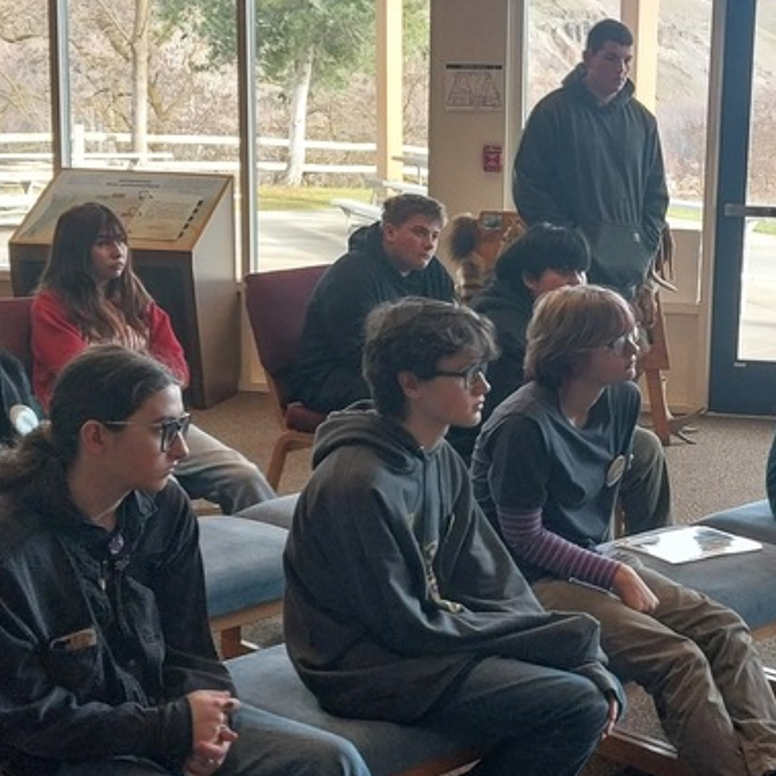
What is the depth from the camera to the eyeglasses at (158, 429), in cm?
240.0
